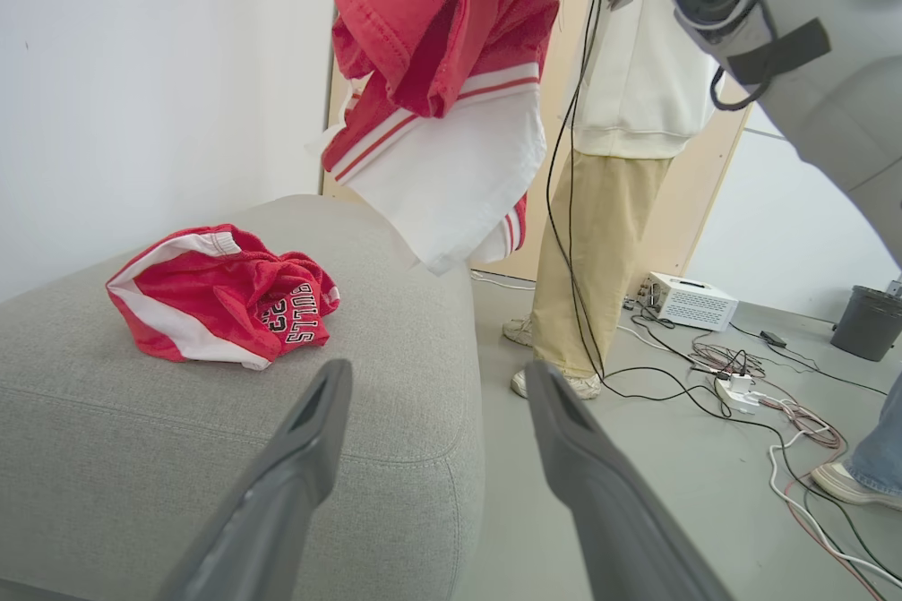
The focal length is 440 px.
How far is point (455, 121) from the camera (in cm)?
29.3
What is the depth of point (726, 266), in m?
2.326
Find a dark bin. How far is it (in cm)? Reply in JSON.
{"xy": [872, 322], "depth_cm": 211.0}
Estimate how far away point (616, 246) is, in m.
1.020
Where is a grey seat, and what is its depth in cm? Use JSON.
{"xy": [141, 421], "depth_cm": 37.2}
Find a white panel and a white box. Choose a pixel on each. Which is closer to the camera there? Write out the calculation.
White panel: pixel (447, 134), depth ≈ 29.6 cm
White box: pixel (690, 299), depth ≈ 200.7 cm
Comparison: 29.6 < 200.7
Closer to the camera: white panel
